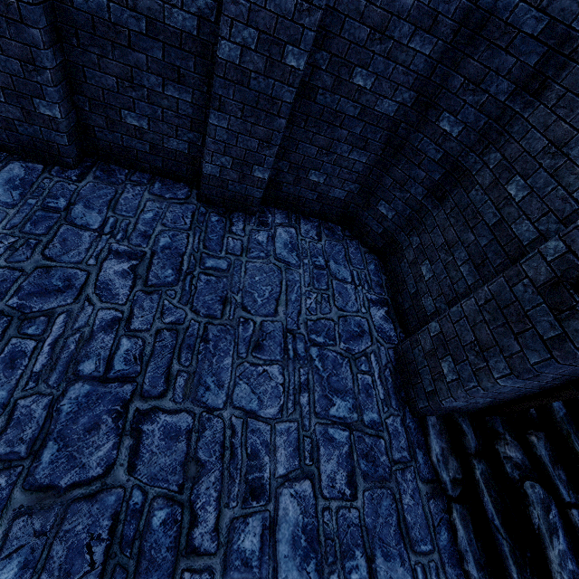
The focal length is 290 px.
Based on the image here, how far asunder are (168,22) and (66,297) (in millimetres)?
3334

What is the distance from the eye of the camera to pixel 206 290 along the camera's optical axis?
3883mm

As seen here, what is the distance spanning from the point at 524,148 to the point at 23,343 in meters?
5.72

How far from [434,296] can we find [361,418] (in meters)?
2.02

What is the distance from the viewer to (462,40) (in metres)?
3.50

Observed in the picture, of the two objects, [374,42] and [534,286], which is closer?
[534,286]

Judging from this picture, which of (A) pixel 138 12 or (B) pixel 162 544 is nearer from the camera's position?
(B) pixel 162 544

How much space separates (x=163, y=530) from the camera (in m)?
2.40

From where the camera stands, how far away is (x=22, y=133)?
387 cm

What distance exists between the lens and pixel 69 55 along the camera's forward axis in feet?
11.6

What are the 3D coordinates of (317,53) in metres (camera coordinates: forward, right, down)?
(3.59, 0.34, -2.92)

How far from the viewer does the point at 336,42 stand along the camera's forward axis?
3506 mm

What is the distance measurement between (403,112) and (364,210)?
1.63 meters

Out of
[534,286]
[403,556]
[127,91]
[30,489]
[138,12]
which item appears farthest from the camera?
[127,91]

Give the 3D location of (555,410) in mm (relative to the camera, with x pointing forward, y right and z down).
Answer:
(3510, 3230, 1464)

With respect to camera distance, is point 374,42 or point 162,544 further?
point 374,42

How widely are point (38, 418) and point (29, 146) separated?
3706mm

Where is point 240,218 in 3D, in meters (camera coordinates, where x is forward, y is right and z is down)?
(4.93, -0.84, -1.21)

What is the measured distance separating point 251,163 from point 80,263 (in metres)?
2.64

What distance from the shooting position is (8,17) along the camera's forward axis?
2.96m

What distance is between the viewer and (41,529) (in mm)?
2182

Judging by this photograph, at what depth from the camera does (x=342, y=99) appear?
158 inches

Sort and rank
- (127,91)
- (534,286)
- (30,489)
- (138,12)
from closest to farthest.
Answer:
(30,489)
(534,286)
(138,12)
(127,91)
